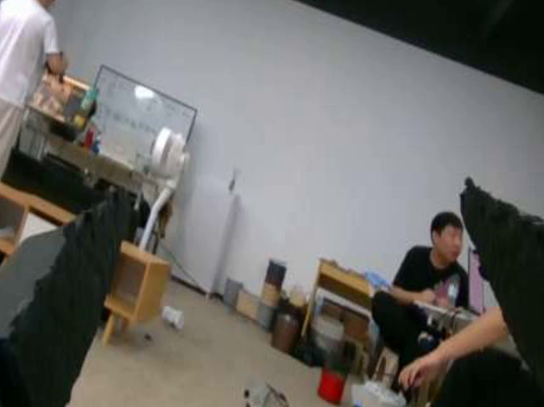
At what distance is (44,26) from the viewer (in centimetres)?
303.5

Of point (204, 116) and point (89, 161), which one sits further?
point (204, 116)

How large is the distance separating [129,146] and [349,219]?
2.79m

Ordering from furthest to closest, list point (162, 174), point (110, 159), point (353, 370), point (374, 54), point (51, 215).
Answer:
point (374, 54) → point (353, 370) → point (110, 159) → point (162, 174) → point (51, 215)

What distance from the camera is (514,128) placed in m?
5.10

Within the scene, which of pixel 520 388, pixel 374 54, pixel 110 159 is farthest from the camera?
pixel 374 54

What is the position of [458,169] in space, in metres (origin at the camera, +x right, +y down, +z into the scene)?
(2.297, -0.313, 5.091)

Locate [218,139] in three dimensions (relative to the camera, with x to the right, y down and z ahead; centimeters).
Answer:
(-71.7, -63.5, 541.3)

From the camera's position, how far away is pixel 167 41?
5.62m

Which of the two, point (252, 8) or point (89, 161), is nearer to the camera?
point (89, 161)

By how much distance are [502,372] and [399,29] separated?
4554mm

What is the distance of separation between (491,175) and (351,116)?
5.872 feet

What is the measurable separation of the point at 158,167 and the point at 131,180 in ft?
3.35

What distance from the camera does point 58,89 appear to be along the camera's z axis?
3.70 m

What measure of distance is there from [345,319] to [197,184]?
2.17 metres

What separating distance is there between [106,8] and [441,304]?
5307mm

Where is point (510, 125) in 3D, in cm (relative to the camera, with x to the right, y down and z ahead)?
(295.1, -72.8, 511.1)

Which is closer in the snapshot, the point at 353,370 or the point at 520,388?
the point at 520,388

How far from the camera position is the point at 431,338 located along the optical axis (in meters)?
2.55

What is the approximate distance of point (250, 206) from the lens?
5281 mm

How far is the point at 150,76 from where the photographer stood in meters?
5.58

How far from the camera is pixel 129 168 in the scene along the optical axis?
3.50 meters

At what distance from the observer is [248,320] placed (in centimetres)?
459.4
